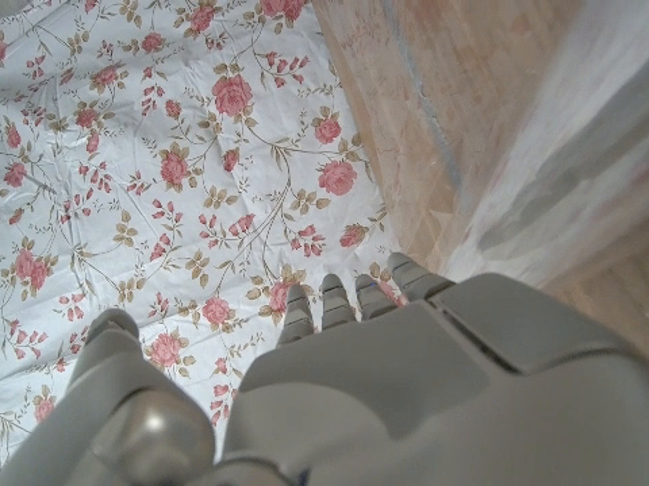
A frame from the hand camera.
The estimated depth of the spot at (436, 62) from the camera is 22.6 cm.
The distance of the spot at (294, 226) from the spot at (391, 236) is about 16.9 cm.
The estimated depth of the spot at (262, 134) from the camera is 58.9 cm.
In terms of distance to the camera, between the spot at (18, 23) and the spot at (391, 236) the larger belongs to the spot at (18, 23).
